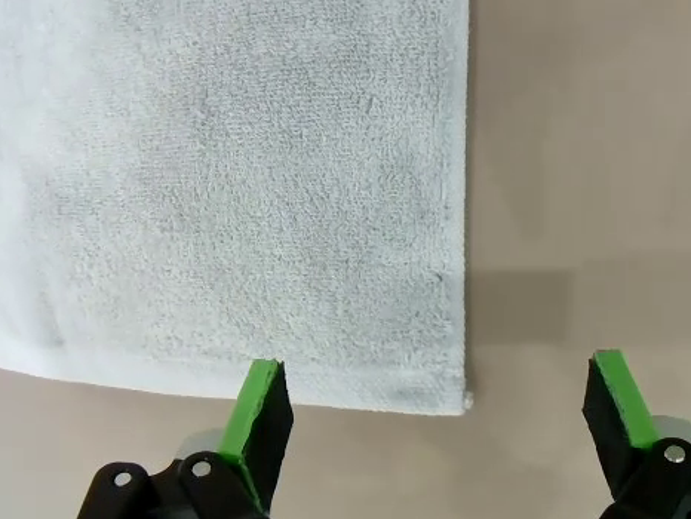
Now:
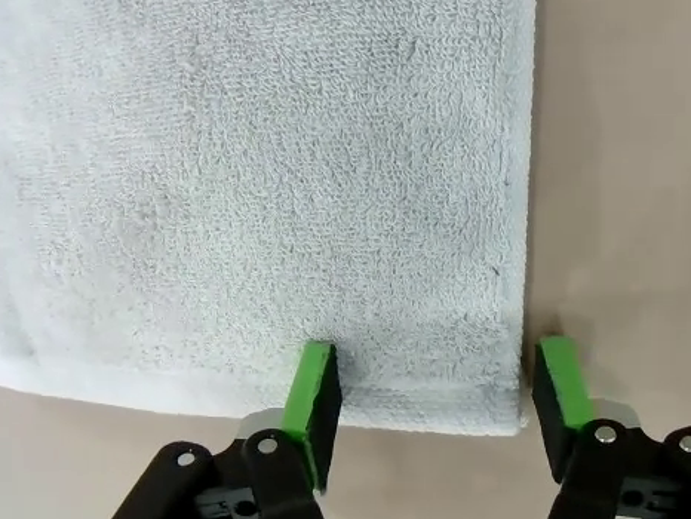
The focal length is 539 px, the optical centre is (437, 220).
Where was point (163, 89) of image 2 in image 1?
[180, 131]
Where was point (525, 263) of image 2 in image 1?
[463, 271]
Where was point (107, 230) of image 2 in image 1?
[132, 241]
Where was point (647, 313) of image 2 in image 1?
[569, 315]
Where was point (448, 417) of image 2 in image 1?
[406, 399]
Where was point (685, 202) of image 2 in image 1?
[596, 223]
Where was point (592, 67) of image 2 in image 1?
[513, 115]
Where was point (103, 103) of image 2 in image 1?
[131, 139]
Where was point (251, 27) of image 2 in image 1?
[248, 84]
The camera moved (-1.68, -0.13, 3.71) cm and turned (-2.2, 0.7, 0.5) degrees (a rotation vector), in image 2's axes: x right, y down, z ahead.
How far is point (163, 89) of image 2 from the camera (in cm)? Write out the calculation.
Same point in image 1: (180, 131)
Lens distortion: too large to triangulate
Depth ≈ 12.8 cm
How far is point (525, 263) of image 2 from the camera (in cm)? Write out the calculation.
Same point in image 1: (463, 271)
Lens distortion: small
Without the rotation = (463, 271) rotated by (2.2, -0.7, -0.5) degrees = (457, 250)
Shift in x = 457 - 525 = -68 px
Pixels from centre = 457 - 437 = 20 px
Depth = (focal length × move right - pixels from centre × move ahead) / shift = (539 × (-1.68) - 20 × 3.71) / (-68) = (-905.52 - 74.2) / (-68) = -979.72 / (-68) = 14.4 cm
